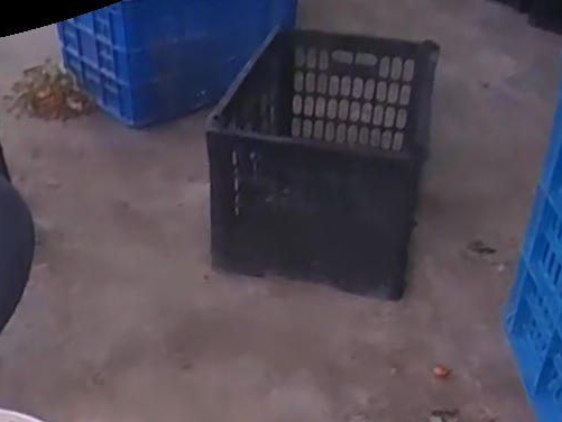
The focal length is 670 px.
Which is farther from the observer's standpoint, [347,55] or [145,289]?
[347,55]

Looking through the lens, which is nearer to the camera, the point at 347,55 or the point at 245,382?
the point at 245,382

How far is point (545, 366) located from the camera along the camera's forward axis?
0.620m

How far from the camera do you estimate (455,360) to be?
1073 millimetres

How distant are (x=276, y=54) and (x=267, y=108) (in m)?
0.154

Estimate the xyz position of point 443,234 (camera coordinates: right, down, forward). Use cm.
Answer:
(31.2, 4.4, 127.6)

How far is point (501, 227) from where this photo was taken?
1224 mm

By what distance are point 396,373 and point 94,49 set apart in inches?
39.00

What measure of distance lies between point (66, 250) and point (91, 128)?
458 millimetres

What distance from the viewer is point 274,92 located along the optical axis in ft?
4.774

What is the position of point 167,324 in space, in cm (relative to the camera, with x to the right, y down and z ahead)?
(-18.2, 18.3, 109.4)

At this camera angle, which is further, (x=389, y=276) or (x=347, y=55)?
(x=347, y=55)

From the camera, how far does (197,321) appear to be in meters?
1.096

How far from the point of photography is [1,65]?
175.7 centimetres

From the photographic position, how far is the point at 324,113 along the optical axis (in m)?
1.475

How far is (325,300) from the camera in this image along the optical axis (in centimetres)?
114.2

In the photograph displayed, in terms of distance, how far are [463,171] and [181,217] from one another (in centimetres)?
62.6

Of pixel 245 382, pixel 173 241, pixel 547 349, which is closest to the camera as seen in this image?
pixel 547 349

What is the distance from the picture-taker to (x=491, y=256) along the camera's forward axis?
125.2 centimetres

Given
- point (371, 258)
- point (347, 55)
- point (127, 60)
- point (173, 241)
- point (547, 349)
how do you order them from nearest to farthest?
point (547, 349) < point (371, 258) < point (173, 241) < point (347, 55) < point (127, 60)

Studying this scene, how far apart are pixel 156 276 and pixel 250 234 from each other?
184 mm

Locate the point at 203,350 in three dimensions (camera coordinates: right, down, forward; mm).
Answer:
(-119, 216, 1049)

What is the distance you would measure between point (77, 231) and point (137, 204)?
0.130 m
